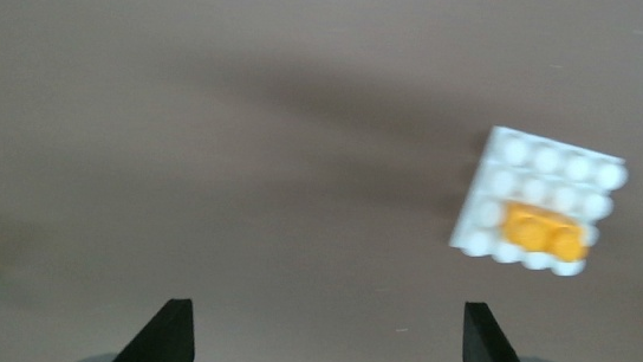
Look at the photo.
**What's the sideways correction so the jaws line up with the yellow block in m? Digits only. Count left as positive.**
-0.167

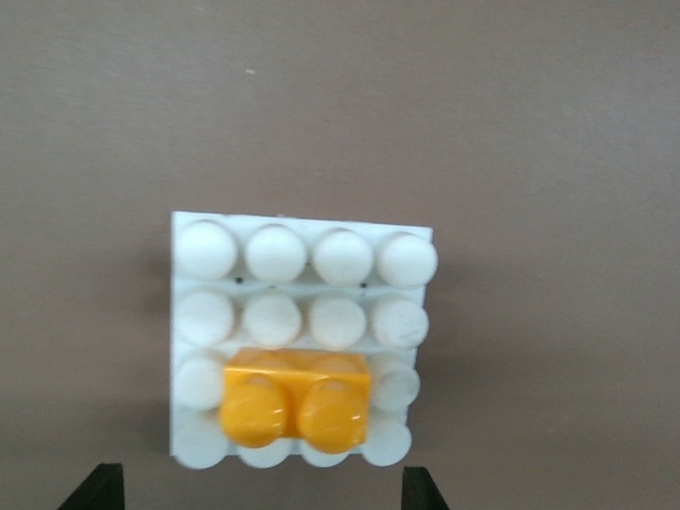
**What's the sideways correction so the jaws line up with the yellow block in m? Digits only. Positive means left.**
-0.007

